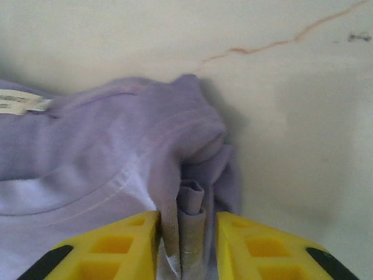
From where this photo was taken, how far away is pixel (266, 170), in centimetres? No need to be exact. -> About 10 centimetres from the camera.
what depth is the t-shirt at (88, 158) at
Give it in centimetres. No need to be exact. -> Depth: 12 centimetres.
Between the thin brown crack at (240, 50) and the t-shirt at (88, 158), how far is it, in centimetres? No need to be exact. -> They're about 9 centimetres apart.
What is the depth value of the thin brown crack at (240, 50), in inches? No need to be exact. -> About 4 inches.
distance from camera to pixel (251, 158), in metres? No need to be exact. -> About 0.10 metres.
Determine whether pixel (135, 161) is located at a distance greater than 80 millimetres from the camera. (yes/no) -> Yes
